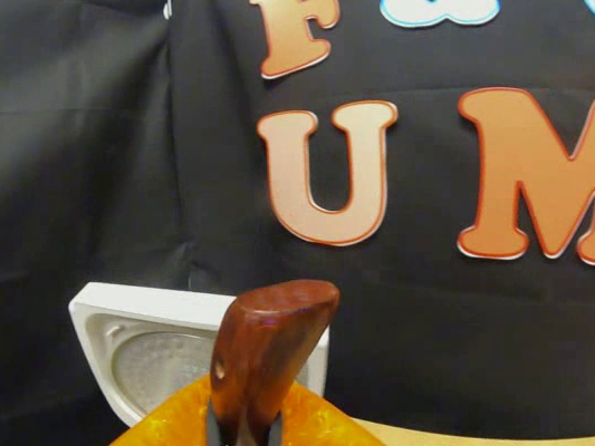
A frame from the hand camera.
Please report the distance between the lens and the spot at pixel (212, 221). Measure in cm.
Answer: 83.4 cm
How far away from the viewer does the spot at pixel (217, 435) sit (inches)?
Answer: 3.5 in
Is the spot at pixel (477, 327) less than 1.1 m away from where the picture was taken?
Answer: Yes
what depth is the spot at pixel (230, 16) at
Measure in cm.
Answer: 73.7 cm
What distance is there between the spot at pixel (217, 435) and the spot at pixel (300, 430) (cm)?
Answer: 2.6 cm
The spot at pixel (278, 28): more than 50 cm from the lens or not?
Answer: Yes
